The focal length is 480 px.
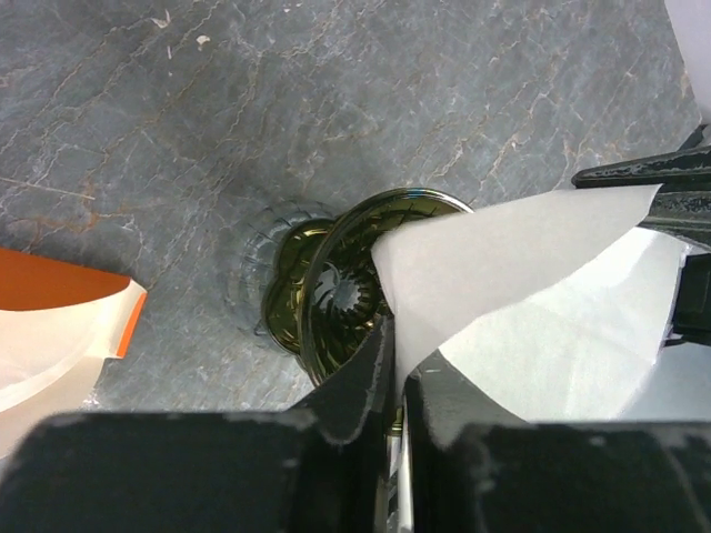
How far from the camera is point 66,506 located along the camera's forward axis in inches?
1.26

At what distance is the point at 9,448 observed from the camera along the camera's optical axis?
0.760 feet

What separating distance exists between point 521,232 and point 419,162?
0.933 ft

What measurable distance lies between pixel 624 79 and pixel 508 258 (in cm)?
51.0

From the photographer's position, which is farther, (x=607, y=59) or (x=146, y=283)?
(x=607, y=59)

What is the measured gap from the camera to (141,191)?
313 millimetres

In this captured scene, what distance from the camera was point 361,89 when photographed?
1.222 ft

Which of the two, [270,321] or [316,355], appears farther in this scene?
[270,321]

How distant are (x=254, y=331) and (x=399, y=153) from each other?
0.179 metres

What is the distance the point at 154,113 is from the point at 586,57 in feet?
1.378

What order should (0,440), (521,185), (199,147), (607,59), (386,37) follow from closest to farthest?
1. (0,440)
2. (199,147)
3. (386,37)
4. (521,185)
5. (607,59)

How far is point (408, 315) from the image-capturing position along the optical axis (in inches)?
4.96

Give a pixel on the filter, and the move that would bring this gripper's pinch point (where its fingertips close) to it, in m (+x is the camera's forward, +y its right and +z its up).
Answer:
(526, 278), offset (-0.033, 0.029, 0.016)

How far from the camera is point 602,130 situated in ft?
1.627

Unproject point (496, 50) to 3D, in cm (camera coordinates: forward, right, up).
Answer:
(42.6, 12.8, 19.8)

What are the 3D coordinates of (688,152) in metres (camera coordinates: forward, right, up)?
(0.107, 0.079, 0.027)

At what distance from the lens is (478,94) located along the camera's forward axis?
1.382 feet

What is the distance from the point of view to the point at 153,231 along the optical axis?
0.318m
